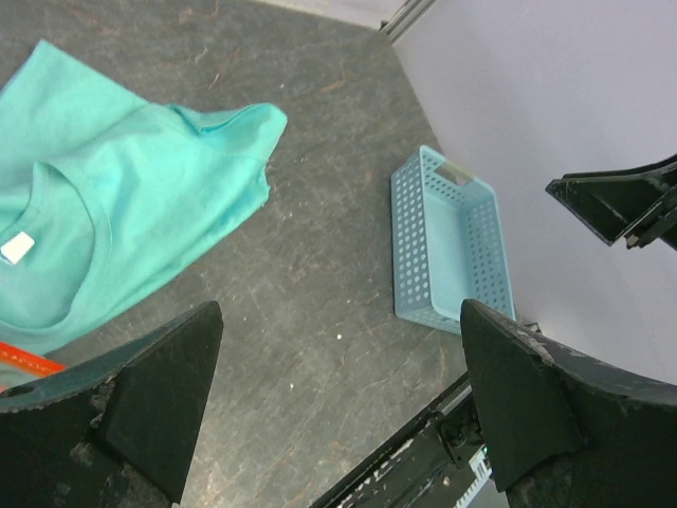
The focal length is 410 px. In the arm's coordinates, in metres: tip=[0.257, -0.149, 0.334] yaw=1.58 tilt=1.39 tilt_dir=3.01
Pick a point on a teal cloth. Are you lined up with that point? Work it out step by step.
Teal cloth: pixel (123, 184)
Where the gripper would land if it went straight down: (138, 401)
Gap right in the image: about -0.061 m
Gap up in the image: about 0.202 m
Image right, in the arm's axes = (cos(yaw), sin(yaw)) = (cos(1.58), sin(1.58)) = (-0.009, 1.000)
Image up, in the arm's axes = (-sin(yaw), cos(yaw)) = (-1.000, -0.009)
Move = gap right * image right + gap up * image up = -0.061 * (-0.009, 1.000) + 0.202 * (-1.000, -0.009) = (-0.201, -0.063) m
New position = tip + move = (0.257, -0.149) + (-0.201, -0.063) = (0.056, -0.212) m
Length of the move = sqrt((-0.201)^2 + (-0.063)^2) = 0.211 m
Lined up (within 0.02 m)? 0.211 >= 0.02, so no
